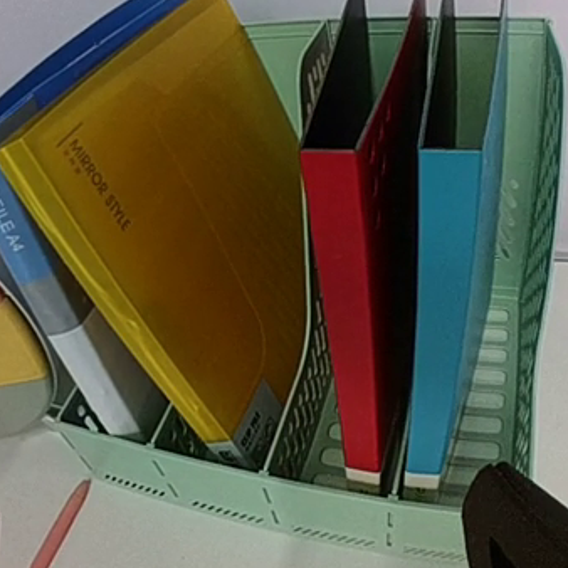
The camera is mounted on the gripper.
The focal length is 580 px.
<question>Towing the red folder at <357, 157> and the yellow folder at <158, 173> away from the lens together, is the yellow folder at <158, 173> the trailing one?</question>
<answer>no</answer>
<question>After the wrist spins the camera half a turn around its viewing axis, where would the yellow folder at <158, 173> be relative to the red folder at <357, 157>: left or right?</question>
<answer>right</answer>
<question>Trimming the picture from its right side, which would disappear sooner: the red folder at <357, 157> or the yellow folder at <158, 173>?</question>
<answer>the red folder</answer>
